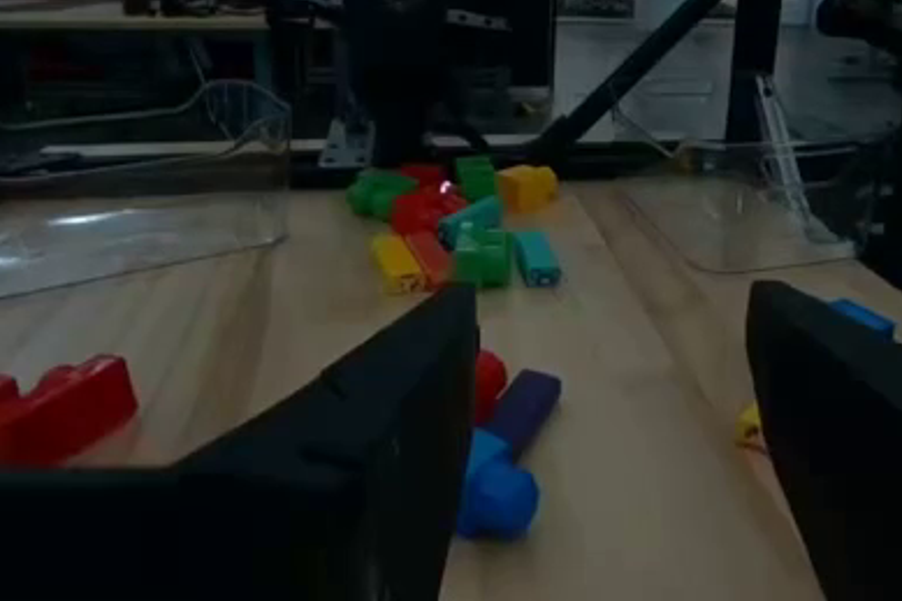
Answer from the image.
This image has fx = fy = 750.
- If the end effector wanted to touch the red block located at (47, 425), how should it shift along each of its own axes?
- Left by 24.8 cm, then down by 16.6 cm, then forward by 19.2 cm.
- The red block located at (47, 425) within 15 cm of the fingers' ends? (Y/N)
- N.
